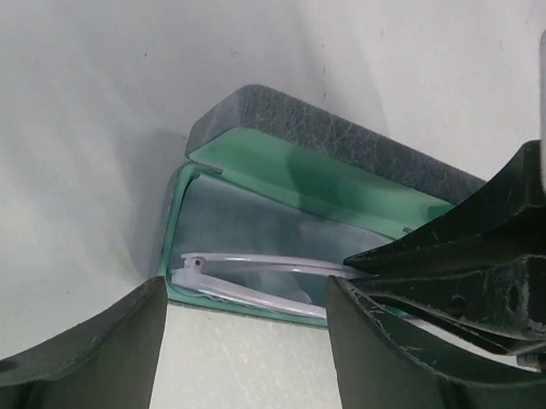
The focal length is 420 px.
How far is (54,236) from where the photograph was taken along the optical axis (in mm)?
182

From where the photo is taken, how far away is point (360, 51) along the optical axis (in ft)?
0.884

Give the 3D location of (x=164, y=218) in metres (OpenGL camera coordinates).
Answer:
(-0.054, -0.007, -0.206)

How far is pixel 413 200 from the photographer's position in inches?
7.50

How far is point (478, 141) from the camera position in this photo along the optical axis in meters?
0.317

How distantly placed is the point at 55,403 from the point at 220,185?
16.2 centimetres

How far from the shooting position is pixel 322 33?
0.842ft

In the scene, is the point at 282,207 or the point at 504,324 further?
the point at 282,207

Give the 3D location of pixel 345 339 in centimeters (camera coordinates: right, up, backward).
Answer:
(2.1, -3.9, -12.0)

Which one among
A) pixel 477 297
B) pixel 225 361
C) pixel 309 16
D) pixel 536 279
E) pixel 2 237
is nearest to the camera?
pixel 536 279

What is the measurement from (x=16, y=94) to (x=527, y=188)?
198mm

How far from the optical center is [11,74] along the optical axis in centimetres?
17.8

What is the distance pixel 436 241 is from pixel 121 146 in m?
0.146

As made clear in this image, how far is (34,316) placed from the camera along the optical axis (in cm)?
17.7

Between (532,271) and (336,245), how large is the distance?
0.445 feet

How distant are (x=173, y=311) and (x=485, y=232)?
0.466ft

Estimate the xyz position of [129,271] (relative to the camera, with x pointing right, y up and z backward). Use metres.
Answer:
(-0.069, -0.032, -0.197)

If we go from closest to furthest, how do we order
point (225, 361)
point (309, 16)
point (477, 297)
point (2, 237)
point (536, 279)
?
point (536, 279) → point (477, 297) → point (2, 237) → point (225, 361) → point (309, 16)

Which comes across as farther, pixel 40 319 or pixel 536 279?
pixel 40 319

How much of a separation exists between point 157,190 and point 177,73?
6.1 centimetres

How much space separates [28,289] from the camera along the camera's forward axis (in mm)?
176

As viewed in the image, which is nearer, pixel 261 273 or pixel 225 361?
pixel 261 273

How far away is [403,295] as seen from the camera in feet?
0.589
